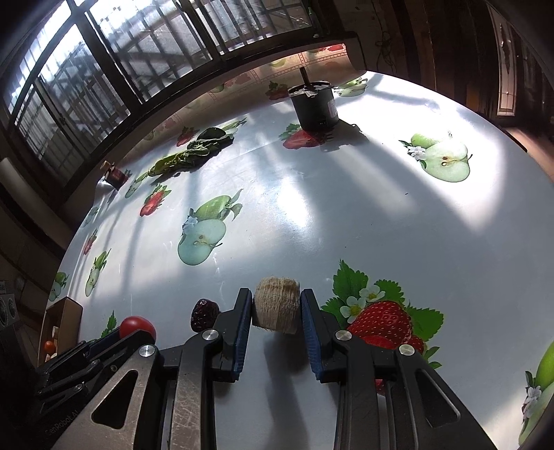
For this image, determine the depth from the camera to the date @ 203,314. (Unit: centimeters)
About 14.2 centimeters
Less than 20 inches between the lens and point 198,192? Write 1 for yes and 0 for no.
1
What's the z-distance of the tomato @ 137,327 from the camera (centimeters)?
About 12.6 centimeters
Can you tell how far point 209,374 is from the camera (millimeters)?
About 61 millimeters
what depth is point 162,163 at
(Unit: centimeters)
About 35.4 centimeters
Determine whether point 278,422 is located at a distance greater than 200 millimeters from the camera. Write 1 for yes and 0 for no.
0
